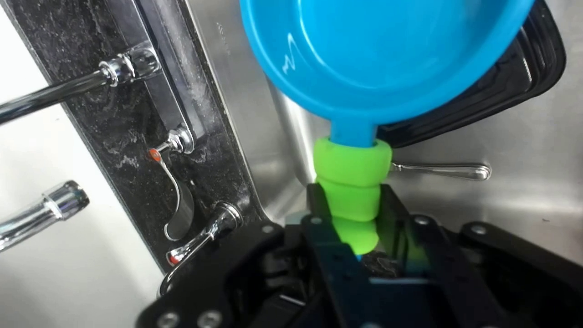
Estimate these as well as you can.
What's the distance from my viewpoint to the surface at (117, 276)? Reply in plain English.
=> From the viewpoint of this photo, the surface at (117, 276) is 50.2 cm away.
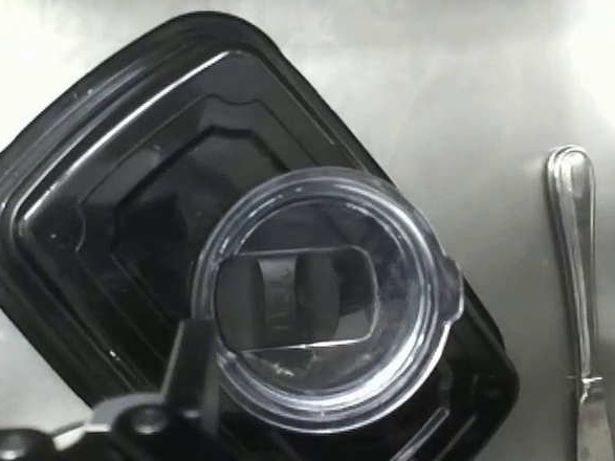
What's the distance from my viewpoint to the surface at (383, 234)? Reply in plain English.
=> From the viewpoint of this photo, the surface at (383, 234) is 26.9 cm away.
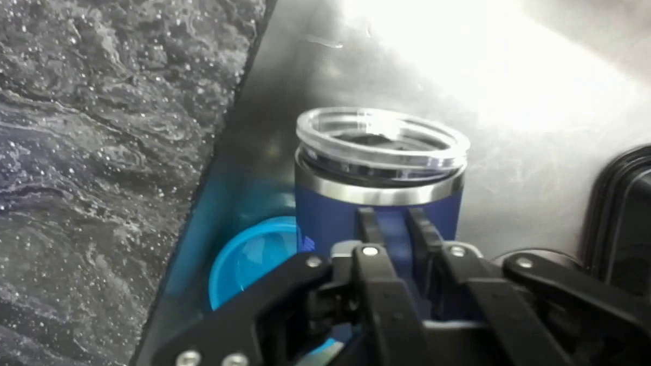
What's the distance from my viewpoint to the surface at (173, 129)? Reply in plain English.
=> From the viewpoint of this photo, the surface at (173, 129) is 18.4 cm away.
